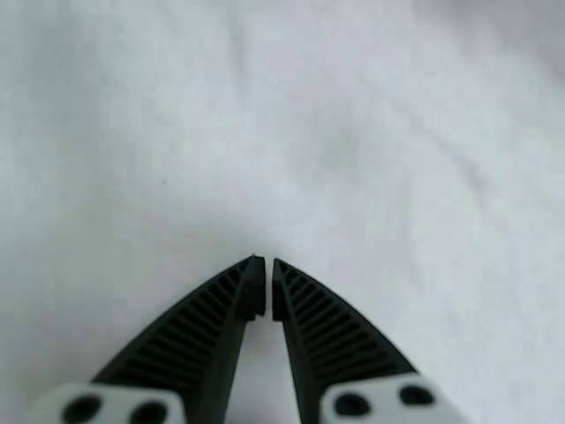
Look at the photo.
the spot at (x=214, y=150) z distance from camera:
13.7 centimetres
direct distance the spot at (x=187, y=142)–the spot at (x=131, y=192):
2.6 centimetres
depth of the spot at (x=131, y=192):
13.9 centimetres
